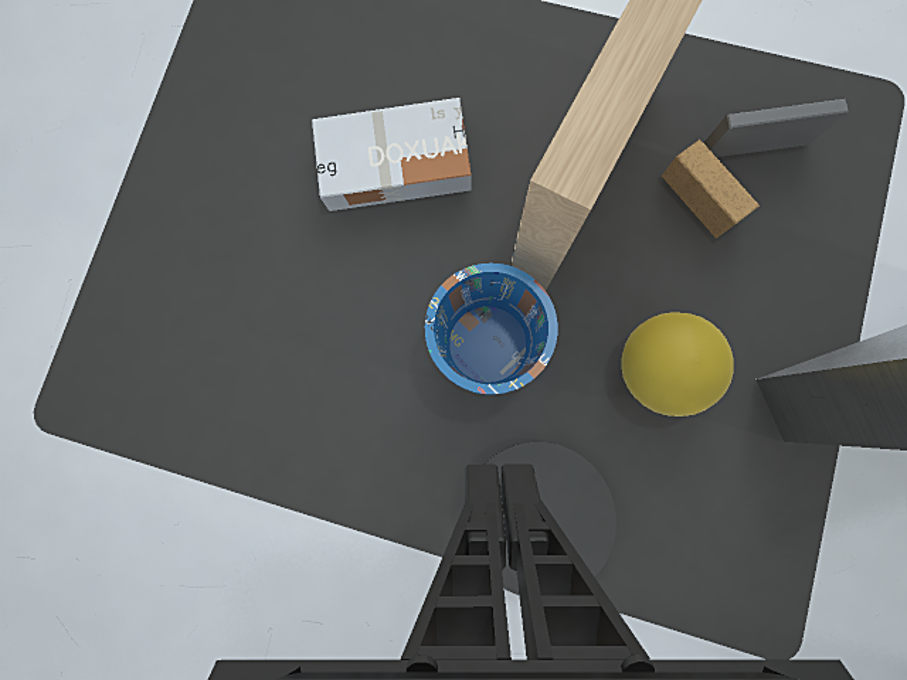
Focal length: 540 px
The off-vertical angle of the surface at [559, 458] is 90 deg.
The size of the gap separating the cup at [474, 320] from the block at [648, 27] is 1.2 cm.
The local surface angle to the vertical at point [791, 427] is 0 deg.
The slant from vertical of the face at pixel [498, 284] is 3 deg.
